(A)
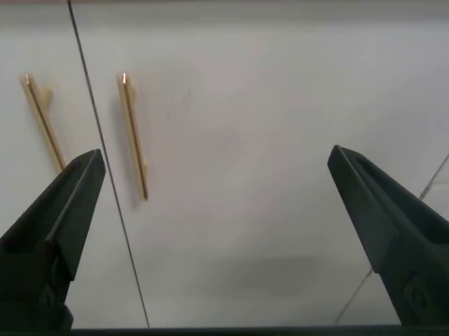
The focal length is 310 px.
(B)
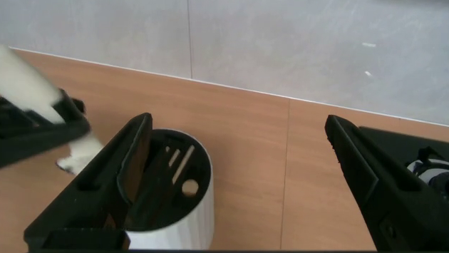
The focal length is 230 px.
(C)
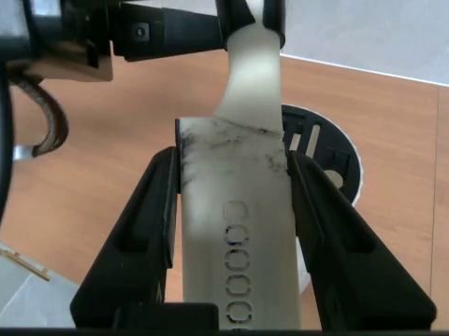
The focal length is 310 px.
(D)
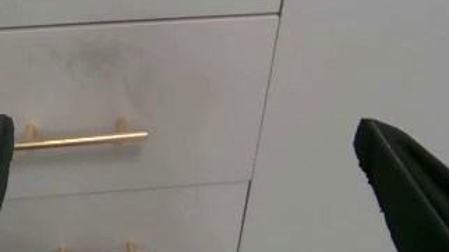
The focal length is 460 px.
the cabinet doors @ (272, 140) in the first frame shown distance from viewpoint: 0.297 m
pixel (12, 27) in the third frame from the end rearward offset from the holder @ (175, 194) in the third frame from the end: 0.418 m
